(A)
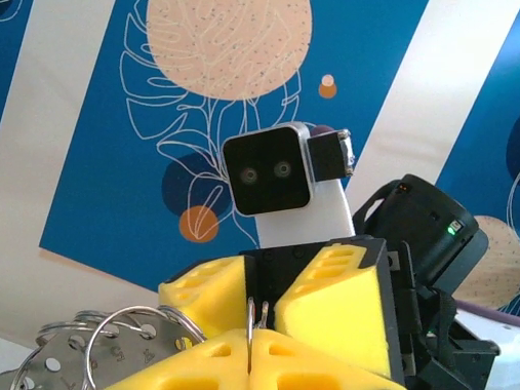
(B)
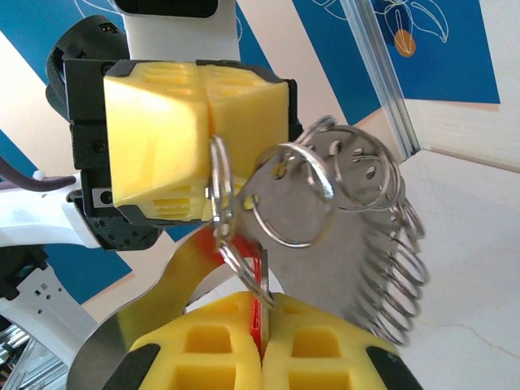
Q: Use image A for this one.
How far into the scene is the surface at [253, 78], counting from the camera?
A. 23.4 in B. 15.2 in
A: A
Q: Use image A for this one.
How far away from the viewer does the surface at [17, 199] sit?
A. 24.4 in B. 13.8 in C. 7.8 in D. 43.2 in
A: A
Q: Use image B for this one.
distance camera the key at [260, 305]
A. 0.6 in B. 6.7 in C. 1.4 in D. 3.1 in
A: D
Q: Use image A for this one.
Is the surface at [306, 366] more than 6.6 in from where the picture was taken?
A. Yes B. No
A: B
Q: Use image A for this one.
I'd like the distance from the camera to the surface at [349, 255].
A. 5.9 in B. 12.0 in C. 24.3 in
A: A
